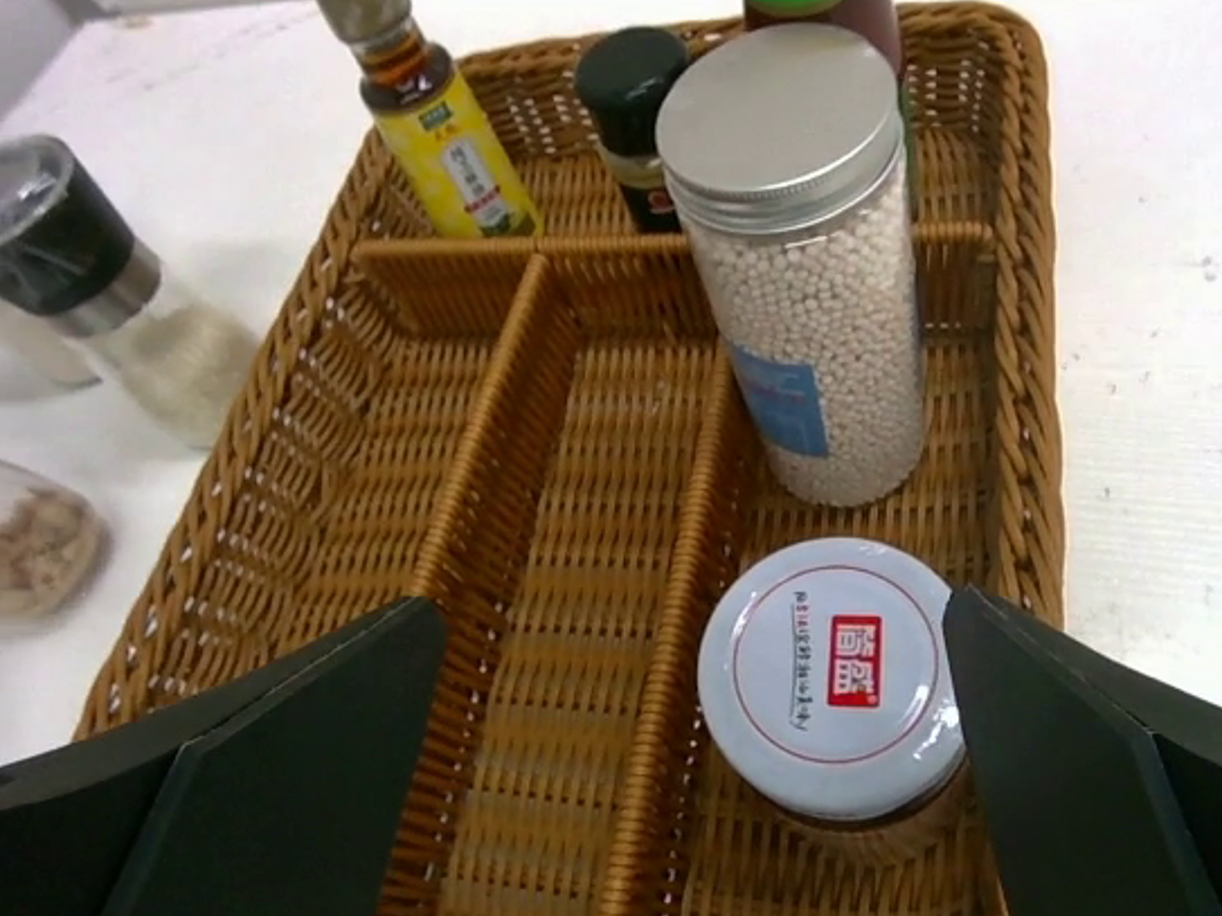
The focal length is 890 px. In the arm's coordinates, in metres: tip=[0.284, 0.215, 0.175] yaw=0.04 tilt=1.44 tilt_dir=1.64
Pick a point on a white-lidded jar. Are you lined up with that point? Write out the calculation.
White-lidded jar: pixel (836, 674)
Going straight down, the gripper lands at: (752, 708)
Error right in the image ≈ 0.018 m
Error up in the image ≈ 0.005 m
Image right, in the arm's axes = (cos(yaw), sin(yaw)) = (cos(0.04), sin(0.04)) = (0.999, 0.040)
Image up, in the arm's axes = (-sin(yaw), cos(yaw)) = (-0.040, 0.999)
Move = error right × image right + error up × image up = 0.018 × (0.999, 0.040) + 0.005 × (-0.040, 0.999) = (0.018, 0.006) m
Target = tip + move = (0.284, 0.215) + (0.018, 0.006) = (0.302, 0.221) m
Distance to move = √(0.018² + 0.006²) = 0.019 m
Lined up (within 0.02 m)? 0.019 < 0.02, so yes
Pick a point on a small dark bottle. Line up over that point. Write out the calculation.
Small dark bottle: pixel (638, 95)
Going straight down, the gripper lands at: (752, 708)
Error right in the image ≈ -0.029 m
Error up in the image ≈ 0.204 m
Image right, in the arm's axes = (cos(yaw), sin(yaw)) = (cos(0.04), sin(0.04)) = (0.999, 0.040)
Image up, in the arm's axes = (-sin(yaw), cos(yaw)) = (-0.040, 0.999)
Move = error right × image right + error up × image up = -0.029 × (0.999, 0.040) + 0.204 × (-0.040, 0.999) = (-0.037, 0.203) m
Target = tip + move = (0.284, 0.215) + (-0.037, 0.203) = (0.247, 0.418) m
Distance to move = √((-0.037)² + 0.203²) = 0.206 m
Already lined up (within 0.02 m)? 0.206 ≥ 0.02, so no
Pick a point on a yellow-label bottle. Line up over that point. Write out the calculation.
Yellow-label bottle: pixel (424, 95)
Going straight down, the gripper lands at: (752, 708)
Error right in the image ≈ -0.112 m
Error up in the image ≈ 0.234 m
Image right, in the arm's axes = (cos(yaw), sin(yaw)) = (cos(0.04), sin(0.04)) = (0.999, 0.040)
Image up, in the arm's axes = (-sin(yaw), cos(yaw)) = (-0.040, 0.999)
Move = error right × image right + error up × image up = -0.112 × (0.999, 0.040) + 0.234 × (-0.040, 0.999) = (-0.121, 0.229) m
Target = tip + move = (0.284, 0.215) + (-0.121, 0.229) = (0.163, 0.444) m
Distance to move = √((-0.121)² + 0.229²) = 0.259 m
Already lined up (within 0.02 m)? 0.259 ≥ 0.02, so no
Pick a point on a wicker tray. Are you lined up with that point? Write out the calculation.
Wicker tray: pixel (286, 433)
Going straight down, the gripper lands at: (752, 708)
Error right in the image ≈ -0.192 m
Error up in the image ≈ 0.144 m
Image right, in the arm's axes = (cos(yaw), sin(yaw)) = (cos(0.04), sin(0.04)) = (0.999, 0.040)
Image up, in the arm's axes = (-sin(yaw), cos(yaw)) = (-0.040, 0.999)
Move = error right × image right + error up × image up = -0.192 × (0.999, 0.040) + 0.144 × (-0.040, 0.999) = (-0.198, 0.136) m
Target = tip + move = (0.284, 0.215) + (-0.198, 0.136) = (0.086, 0.351) m
Distance to move = √((-0.198)² + 0.136²) = 0.240 m
Lined up (within 0.02 m)? 0.240 ≥ 0.02, so no
